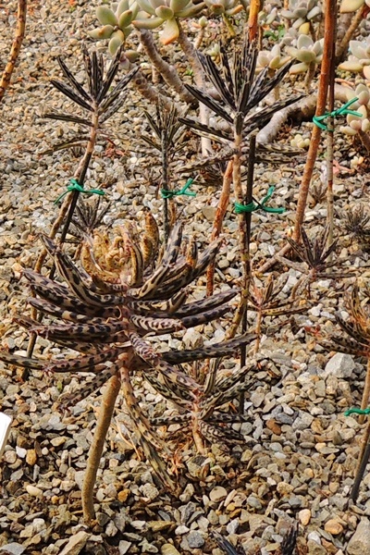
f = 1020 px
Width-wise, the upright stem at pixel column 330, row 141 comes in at 0.8 cm.
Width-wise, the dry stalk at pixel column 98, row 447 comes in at 1.1 cm.
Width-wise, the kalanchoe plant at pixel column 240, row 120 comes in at 12.0 cm.
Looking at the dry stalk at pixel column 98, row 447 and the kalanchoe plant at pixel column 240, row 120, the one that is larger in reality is the kalanchoe plant.
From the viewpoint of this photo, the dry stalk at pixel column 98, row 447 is 99.4 cm away.
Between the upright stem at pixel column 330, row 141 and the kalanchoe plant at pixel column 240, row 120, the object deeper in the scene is the upright stem.
